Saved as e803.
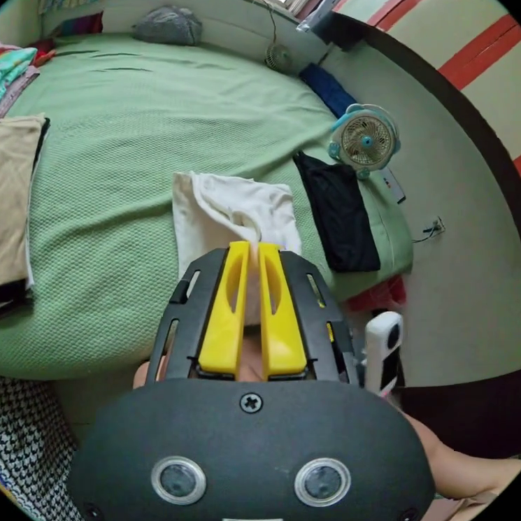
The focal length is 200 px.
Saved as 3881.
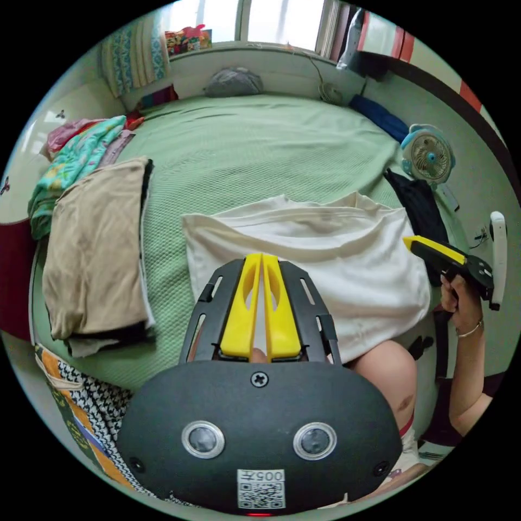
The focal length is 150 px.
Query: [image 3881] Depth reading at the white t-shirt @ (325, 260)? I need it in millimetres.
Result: approximately 247 mm
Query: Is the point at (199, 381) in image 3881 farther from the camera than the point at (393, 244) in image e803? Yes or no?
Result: no
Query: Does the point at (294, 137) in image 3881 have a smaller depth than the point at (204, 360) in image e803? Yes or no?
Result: no
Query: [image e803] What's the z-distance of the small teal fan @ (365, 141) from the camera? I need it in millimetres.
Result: approximately 654 mm
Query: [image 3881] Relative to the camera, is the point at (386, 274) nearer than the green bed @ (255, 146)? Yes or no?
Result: yes
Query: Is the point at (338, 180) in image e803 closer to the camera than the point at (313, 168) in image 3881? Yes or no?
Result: no
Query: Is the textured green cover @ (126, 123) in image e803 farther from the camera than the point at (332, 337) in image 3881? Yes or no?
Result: yes
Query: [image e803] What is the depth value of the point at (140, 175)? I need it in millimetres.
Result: approximately 317 mm
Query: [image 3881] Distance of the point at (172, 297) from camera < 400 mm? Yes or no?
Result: yes
